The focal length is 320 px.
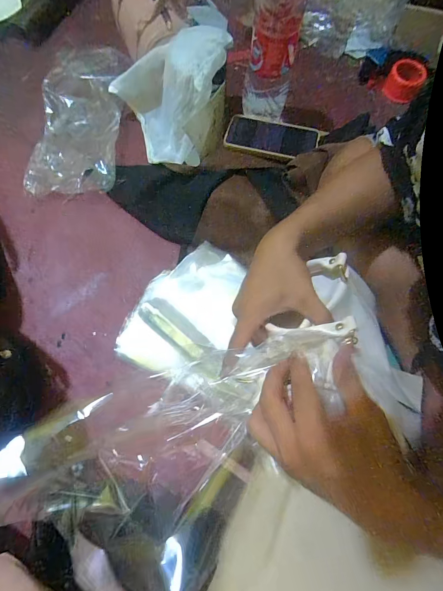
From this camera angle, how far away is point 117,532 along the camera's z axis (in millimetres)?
264

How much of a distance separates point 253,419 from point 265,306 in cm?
11.4

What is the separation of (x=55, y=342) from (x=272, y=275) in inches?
16.17

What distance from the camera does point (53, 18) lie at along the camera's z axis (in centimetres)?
74.4

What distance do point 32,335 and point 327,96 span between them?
0.847 m

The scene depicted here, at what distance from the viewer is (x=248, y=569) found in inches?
14.60

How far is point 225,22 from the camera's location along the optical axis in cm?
88.0

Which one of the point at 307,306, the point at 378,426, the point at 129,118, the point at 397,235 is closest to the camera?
the point at 378,426

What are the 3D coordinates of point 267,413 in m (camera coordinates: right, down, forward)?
(0.038, 0.097, 0.263)

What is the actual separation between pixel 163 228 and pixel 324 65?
0.589m

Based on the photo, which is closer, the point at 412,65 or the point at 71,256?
the point at 71,256

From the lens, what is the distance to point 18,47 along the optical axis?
2.502 ft

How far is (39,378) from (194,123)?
50.4 centimetres

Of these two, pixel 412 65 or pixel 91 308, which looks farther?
pixel 412 65

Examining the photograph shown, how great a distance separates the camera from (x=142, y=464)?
12.09 inches

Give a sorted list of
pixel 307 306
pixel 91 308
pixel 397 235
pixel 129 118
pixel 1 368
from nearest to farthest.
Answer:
1. pixel 307 306
2. pixel 397 235
3. pixel 1 368
4. pixel 91 308
5. pixel 129 118

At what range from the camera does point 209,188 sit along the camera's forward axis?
23.42 inches

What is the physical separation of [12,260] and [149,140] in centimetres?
36.3

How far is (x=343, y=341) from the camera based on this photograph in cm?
28.7

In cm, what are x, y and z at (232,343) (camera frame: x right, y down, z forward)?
(1.1, 5.1, 34.4)

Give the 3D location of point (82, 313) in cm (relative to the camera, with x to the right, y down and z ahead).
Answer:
(-24.8, 3.2, 57.2)

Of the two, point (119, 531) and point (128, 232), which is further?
point (128, 232)

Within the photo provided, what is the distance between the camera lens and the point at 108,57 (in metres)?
0.734
